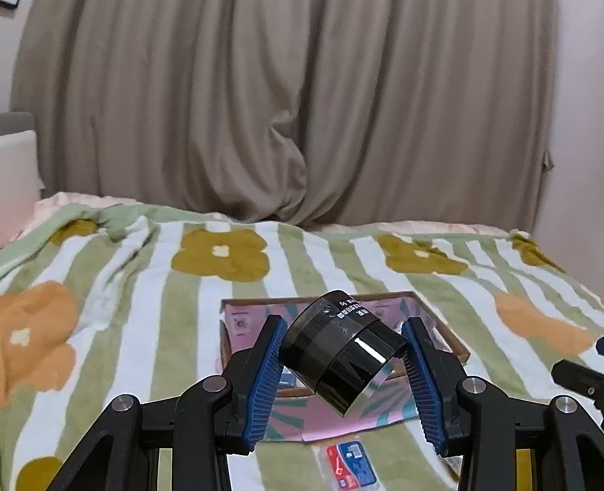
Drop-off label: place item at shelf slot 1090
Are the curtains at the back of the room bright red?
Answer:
No, the curtains are a brownish grey, not bright red.
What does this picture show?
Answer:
A robotic gripper holds a dark container above a bed with a patterned cover, with an open box on the bed and curtains behind it.
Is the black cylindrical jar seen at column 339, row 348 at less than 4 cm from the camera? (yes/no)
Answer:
No.
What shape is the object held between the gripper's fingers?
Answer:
It is a cylinder.
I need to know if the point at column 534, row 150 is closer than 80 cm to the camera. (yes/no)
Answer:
No.
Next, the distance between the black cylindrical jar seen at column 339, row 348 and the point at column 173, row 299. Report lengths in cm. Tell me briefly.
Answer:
Just about 55.7 cm.
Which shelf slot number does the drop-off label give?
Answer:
The label gives shelf slot 1090.
